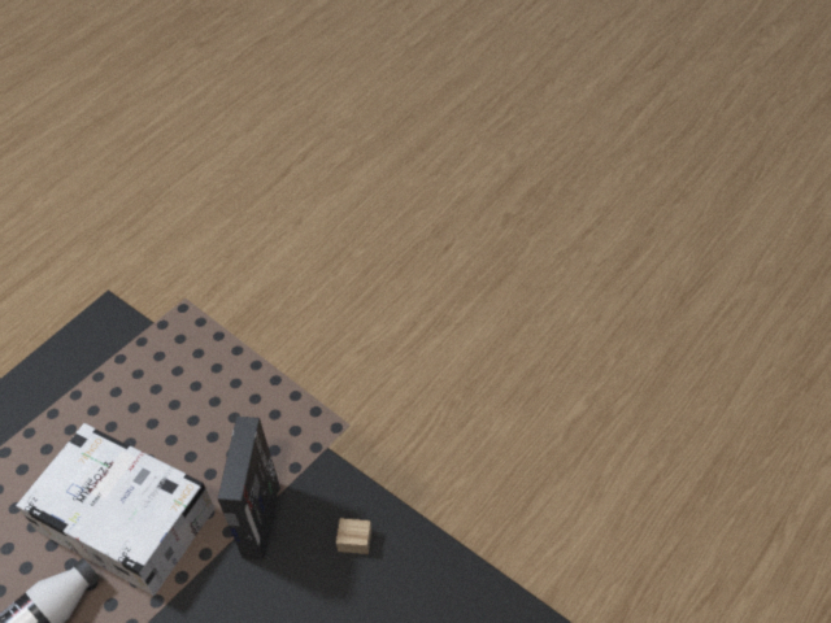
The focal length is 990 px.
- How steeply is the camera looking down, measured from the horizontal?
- Around 53°
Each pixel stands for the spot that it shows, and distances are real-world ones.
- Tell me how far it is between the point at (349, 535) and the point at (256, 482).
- Around 12.8 centimeters
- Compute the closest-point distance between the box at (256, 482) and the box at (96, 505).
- Around 4.4 centimeters
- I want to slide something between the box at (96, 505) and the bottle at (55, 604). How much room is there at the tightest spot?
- Around 0.7 centimeters
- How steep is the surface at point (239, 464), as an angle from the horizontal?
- Around 0°
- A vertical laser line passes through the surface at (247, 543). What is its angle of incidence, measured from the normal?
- Around 90°
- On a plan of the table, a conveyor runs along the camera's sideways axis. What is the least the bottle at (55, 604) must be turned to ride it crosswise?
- Around 46°
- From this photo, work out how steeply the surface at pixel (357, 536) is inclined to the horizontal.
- Around 0°
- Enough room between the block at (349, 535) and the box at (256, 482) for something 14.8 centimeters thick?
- No
